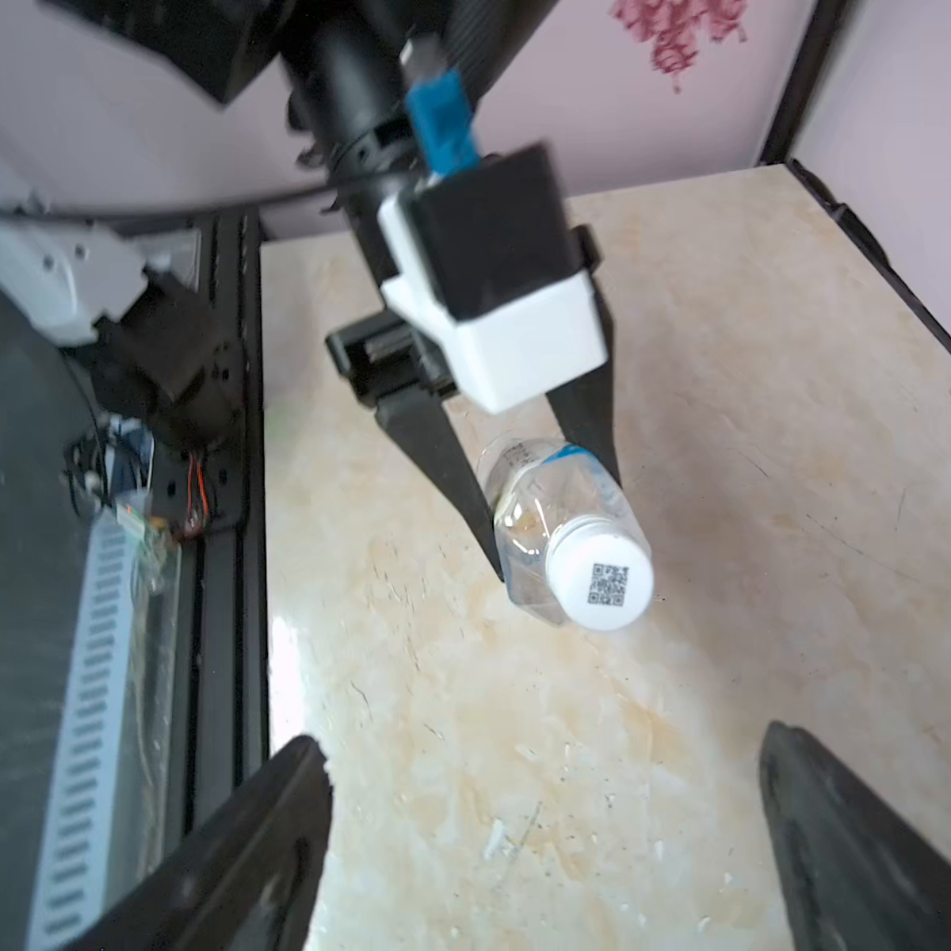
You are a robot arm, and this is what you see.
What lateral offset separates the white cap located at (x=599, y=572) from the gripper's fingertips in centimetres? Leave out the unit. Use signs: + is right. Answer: 1.4
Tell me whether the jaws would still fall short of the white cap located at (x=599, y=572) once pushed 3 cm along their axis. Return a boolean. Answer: true
